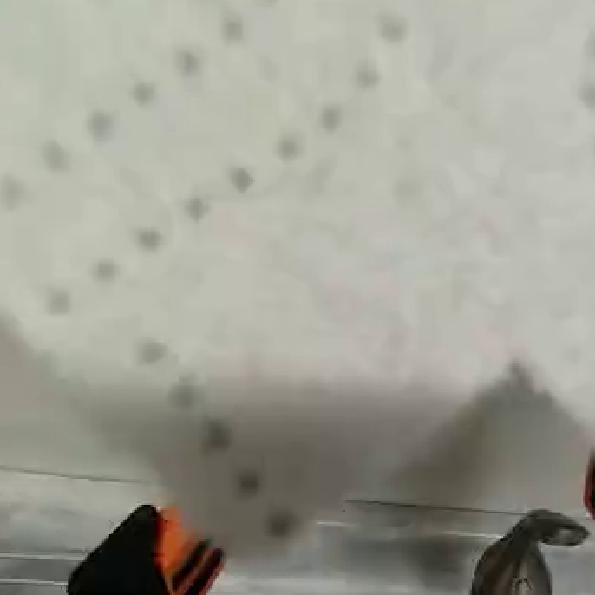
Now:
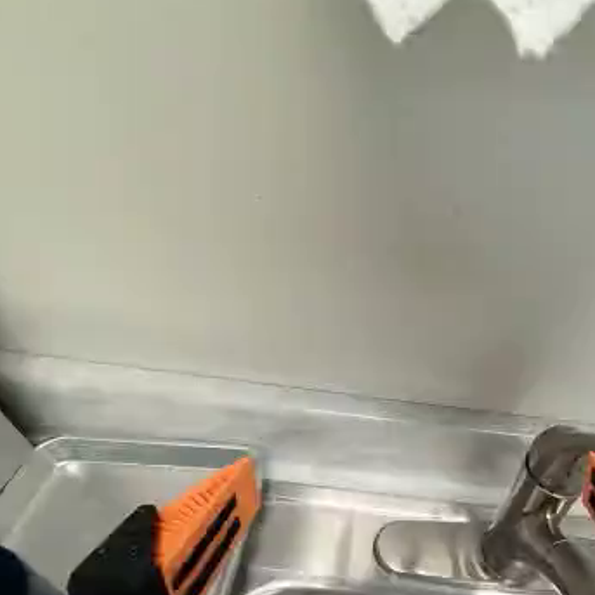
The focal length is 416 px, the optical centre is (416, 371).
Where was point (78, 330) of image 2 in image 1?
out of view
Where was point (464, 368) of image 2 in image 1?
[409, 466]
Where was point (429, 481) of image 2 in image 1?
[378, 588]
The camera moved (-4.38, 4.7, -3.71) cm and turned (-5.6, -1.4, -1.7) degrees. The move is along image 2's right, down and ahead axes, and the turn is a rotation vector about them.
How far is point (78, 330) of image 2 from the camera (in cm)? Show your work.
In image 1: out of view, so can't triangulate
Depth by eye ≈ 38.2 cm
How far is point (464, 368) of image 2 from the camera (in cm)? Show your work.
In image 1: (409, 466)
Lens distortion: small
Corrected for the turn = (409, 466) rotated by (5.6, 1.4, 1.7) degrees = (417, 424)
Disparity in y = 424 − 368 = 56 px
Pixels from centre = 424 − 371 = 53 px
Depth = (focal length × move down − pixels from centre × move ahead) ÷ disparity = (416 × 4.7 − 53 × (-3.71)) ÷ 56 = (1955.2 − (-196.63)) ÷ 56 = 2151.83 ÷ 56 = 38.4 cm
